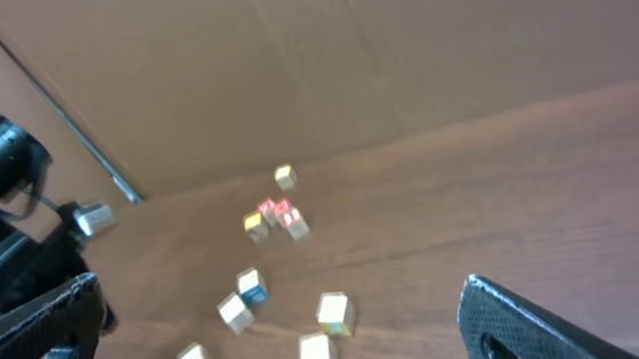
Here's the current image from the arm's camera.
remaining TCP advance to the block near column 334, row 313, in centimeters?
22.5
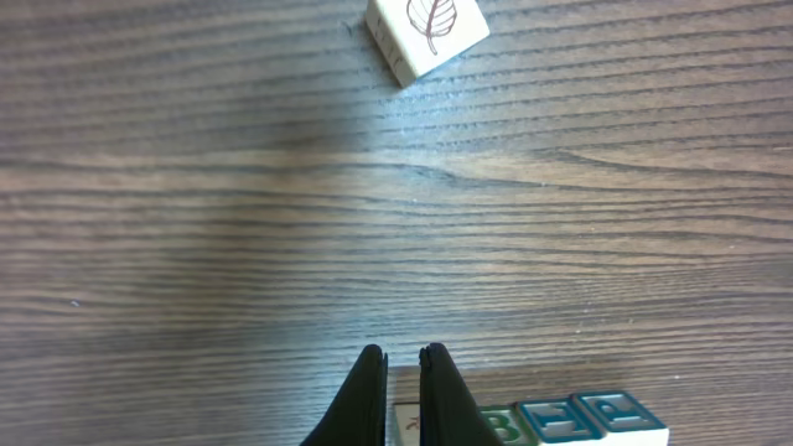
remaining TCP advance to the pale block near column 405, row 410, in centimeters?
6.0
